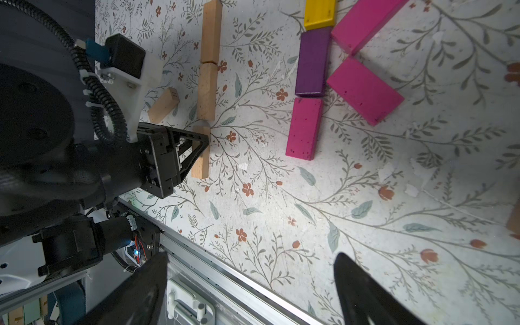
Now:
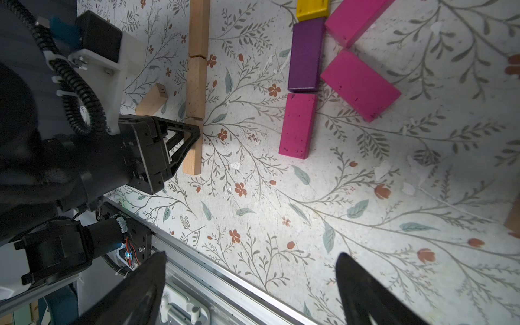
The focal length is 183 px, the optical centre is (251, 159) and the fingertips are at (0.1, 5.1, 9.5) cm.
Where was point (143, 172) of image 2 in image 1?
[156, 177]
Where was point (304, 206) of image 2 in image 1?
[310, 206]
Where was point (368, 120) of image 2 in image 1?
[372, 124]
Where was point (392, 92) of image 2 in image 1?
[396, 97]
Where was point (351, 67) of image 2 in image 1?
[356, 73]
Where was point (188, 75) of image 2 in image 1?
[200, 80]
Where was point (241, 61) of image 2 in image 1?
[251, 67]
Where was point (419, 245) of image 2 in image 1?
[422, 246]
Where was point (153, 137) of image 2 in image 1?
[166, 146]
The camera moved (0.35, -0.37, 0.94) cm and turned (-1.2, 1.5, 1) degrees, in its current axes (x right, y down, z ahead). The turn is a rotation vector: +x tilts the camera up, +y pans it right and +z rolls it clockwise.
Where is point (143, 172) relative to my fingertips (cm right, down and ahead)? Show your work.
In image 1: (156, 177)
Lens distortion: small
Corrected for the turn = (156, 177) rotated by (1.2, -1.5, -1) degrees = (150, 175)
Shift in x = 150 − 143 = 7 px, too small to triangulate
Estimated depth ≈ 17.0 cm
Right of the camera = (x − centre x) × depth / focal length = (143 − 251) × 17.0 / 183 = -10.0 cm
Down from the camera = (y − centre y) × depth / focal length = (172 − 159) × 17.0 / 183 = 1.2 cm
From the fingertips = (right, down, depth) − fingertips = (-10.0, 1.2, 17.0) − (0.1, 5.1, 9.5) = (-10.1, -3.9, 7.5) cm
Between the fingers? no
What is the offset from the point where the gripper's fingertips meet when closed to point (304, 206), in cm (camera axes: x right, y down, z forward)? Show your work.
In image 1: (310, 206)
Lens distortion: small
Corrected for the turn = (310, 206) rotated by (1.2, -1.5, -1) degrees = (305, 201)
Shift in y = 201 − 206 = -5 px, too small to triangulate
Estimated depth ≈ 20.2 cm
Right of the camera ≈ 5.9 cm
Down from the camera ≈ 4.8 cm
From the fingertips = (right, down, depth) − fingertips = (5.9, 4.8, 20.2) − (0.1, 5.1, 9.5) = (5.8, -0.3, 10.7) cm
Between the fingers? no
